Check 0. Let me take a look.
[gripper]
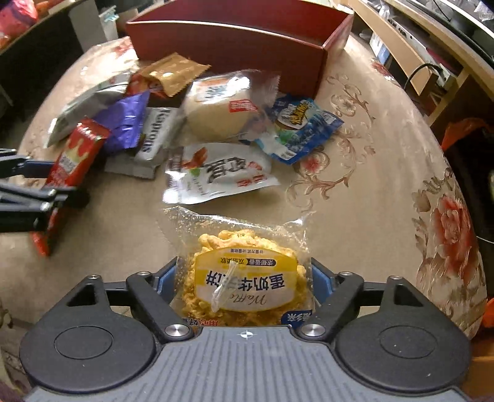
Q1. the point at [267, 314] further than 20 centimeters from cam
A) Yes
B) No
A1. B) No

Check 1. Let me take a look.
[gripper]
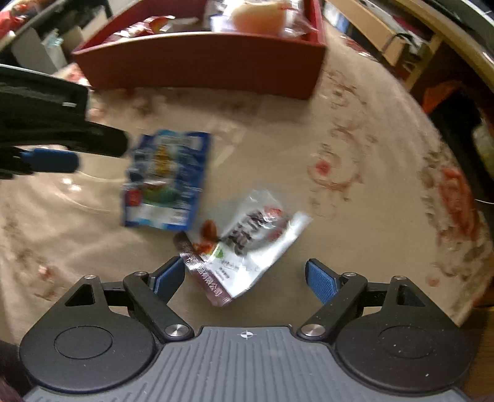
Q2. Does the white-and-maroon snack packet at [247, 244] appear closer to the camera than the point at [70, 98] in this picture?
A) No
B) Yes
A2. A) No

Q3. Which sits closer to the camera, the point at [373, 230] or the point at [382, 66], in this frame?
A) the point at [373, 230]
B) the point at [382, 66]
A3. A) the point at [373, 230]

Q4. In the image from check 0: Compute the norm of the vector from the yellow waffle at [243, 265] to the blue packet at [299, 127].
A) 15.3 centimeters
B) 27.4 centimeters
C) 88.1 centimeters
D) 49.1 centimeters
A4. A) 15.3 centimeters

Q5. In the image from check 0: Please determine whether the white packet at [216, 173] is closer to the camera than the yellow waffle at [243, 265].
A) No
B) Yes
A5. A) No

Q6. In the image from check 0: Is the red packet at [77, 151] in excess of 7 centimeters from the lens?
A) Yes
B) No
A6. A) Yes

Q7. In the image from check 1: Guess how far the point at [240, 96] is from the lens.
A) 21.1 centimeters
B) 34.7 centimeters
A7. A) 21.1 centimeters

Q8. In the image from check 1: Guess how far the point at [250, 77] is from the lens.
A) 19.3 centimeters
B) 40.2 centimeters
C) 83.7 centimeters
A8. A) 19.3 centimeters

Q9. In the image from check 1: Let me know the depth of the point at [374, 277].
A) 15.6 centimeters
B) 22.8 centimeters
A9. A) 15.6 centimeters

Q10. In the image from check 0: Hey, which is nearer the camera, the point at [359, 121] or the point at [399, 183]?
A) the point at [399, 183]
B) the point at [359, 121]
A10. A) the point at [399, 183]

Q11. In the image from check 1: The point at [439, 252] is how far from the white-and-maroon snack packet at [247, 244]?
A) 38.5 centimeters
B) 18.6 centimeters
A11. B) 18.6 centimeters

